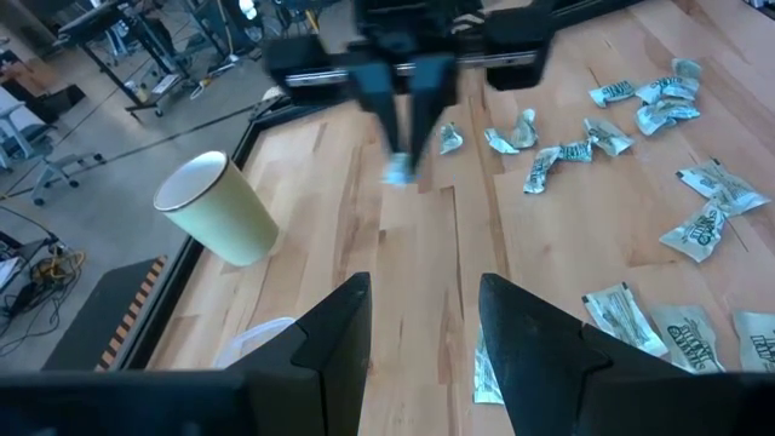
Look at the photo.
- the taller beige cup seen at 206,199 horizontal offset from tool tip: 20.4 centimetres to the left
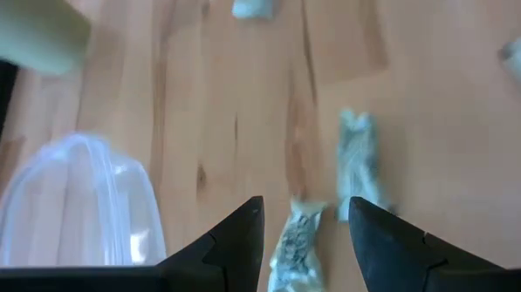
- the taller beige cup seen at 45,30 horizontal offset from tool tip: 22.9 centimetres to the left
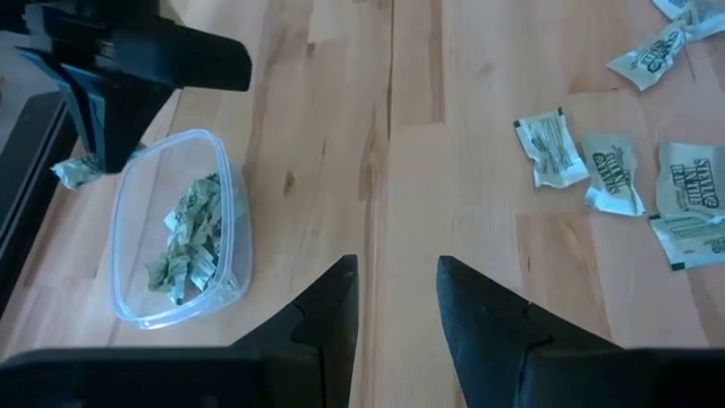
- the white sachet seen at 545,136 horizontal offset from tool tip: 11.4 centimetres to the right
